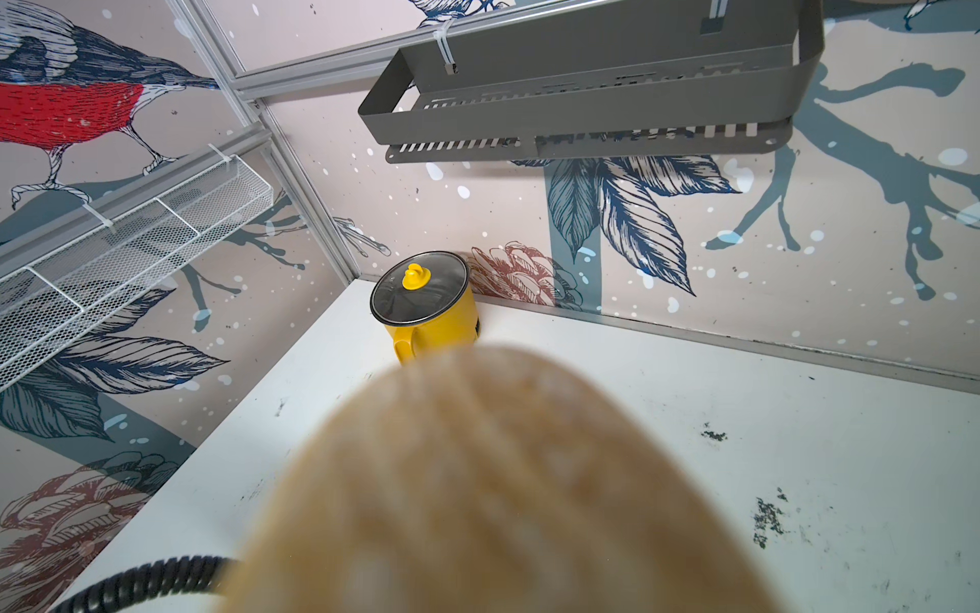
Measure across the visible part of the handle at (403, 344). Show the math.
Real span ~ 5.2 cm
Edges: (403, 363), (404, 327)
Span in pixels = sqrt((404 - 403)**2 + (363 - 327)**2) = 36 px
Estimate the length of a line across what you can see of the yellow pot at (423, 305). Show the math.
Real span ~ 15.6 cm
Edges: (377, 318), (471, 290)
Span in pixels = sqrt((471 - 377)**2 + (318 - 290)**2) = 98 px
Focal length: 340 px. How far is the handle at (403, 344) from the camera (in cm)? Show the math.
Depth = focal length * real span / span in pixels = 340 * 5.2 / 36 = 49.1 cm
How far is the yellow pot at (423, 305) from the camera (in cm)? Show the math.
Depth = focal length * real span / span in pixels = 340 * 15.6 / 98 = 54.1 cm
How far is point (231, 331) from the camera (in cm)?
69.8
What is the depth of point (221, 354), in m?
0.690
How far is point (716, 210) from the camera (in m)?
0.449
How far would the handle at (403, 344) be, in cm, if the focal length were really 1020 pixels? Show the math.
Depth = focal length * real span / span in pixels = 1020 * 5.2 / 36 = 147.3 cm
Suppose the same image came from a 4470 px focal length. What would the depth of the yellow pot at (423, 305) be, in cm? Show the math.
Depth = focal length * real span / span in pixels = 4470 * 15.6 / 98 = 711.6 cm
